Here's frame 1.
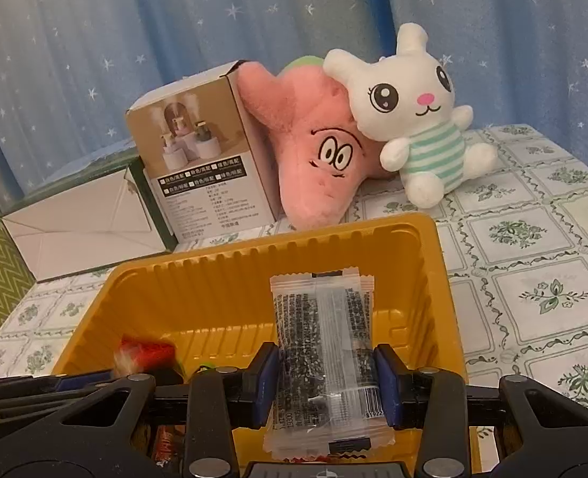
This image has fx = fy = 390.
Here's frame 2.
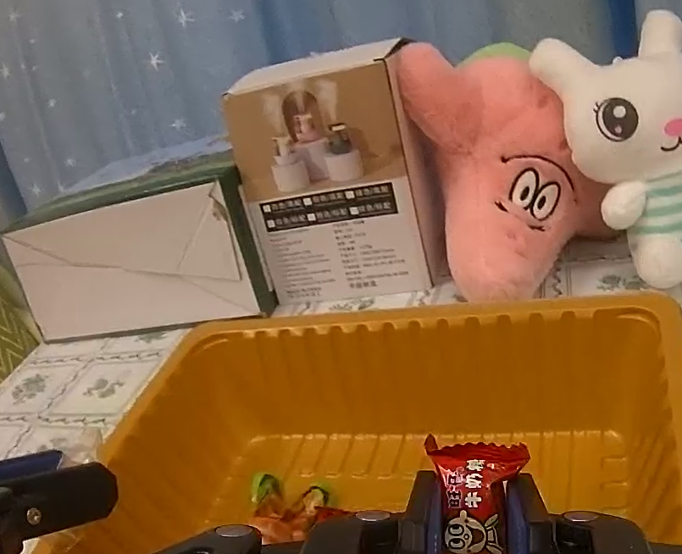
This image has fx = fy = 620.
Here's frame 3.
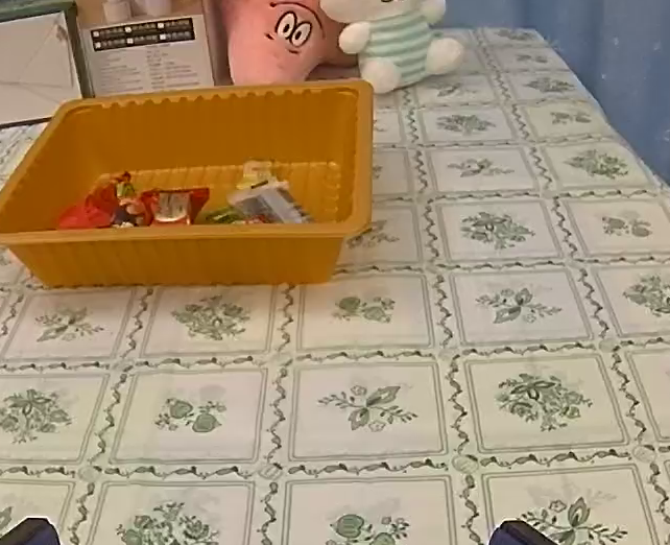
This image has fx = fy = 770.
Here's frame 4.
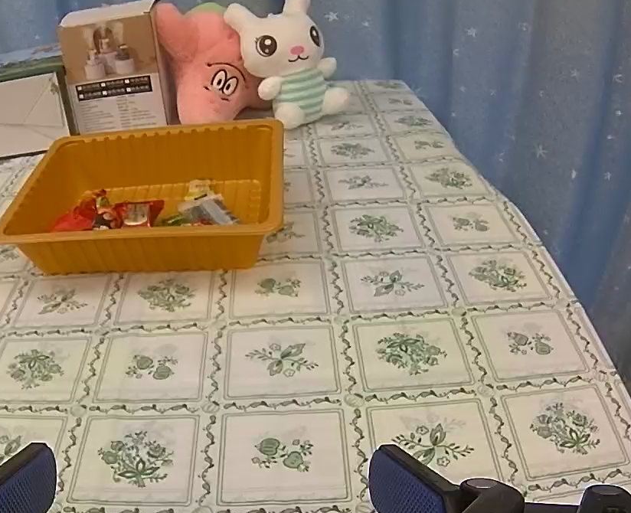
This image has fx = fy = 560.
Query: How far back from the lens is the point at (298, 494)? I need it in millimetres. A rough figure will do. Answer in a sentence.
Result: I'd estimate 339 millimetres.
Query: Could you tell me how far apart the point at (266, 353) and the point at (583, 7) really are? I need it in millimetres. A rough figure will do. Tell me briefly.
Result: ~826 millimetres
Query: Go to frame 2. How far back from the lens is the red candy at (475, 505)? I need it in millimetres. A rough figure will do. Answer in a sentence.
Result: The camera is 126 millimetres from the red candy at (475, 505).
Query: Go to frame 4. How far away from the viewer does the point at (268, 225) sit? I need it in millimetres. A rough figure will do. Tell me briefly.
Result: Approximately 478 millimetres.
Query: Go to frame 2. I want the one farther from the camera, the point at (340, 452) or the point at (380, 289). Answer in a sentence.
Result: The point at (380, 289) is further away.
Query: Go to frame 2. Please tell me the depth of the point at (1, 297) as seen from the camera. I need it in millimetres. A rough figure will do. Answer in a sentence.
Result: It's 1197 millimetres away.
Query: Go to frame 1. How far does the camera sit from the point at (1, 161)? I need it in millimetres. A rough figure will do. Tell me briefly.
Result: Maybe 1075 millimetres.
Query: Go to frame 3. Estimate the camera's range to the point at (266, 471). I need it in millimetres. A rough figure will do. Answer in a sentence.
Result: It's 405 millimetres away.
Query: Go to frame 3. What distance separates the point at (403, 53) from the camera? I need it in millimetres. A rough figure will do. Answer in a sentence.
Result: It's roughly 764 millimetres from the lens.
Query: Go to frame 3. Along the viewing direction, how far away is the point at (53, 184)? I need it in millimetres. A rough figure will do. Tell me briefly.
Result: Looks like 603 millimetres.
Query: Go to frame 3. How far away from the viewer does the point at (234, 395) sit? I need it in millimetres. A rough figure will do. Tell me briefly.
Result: Looks like 453 millimetres.
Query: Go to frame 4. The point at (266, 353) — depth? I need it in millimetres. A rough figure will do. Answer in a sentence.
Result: That's 442 millimetres.
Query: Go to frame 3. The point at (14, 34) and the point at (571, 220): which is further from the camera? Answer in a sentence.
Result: It would be the point at (14, 34).
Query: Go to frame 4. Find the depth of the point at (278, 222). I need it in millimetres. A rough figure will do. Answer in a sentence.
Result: The point at (278, 222) sits about 479 millimetres away.
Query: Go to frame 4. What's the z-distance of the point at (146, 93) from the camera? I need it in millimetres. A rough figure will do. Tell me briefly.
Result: Approximately 765 millimetres.
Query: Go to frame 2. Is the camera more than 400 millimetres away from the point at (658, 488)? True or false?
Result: false
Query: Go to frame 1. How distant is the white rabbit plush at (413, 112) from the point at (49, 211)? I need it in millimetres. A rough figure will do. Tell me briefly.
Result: About 474 millimetres apart.
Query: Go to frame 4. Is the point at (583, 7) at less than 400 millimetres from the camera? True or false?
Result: false
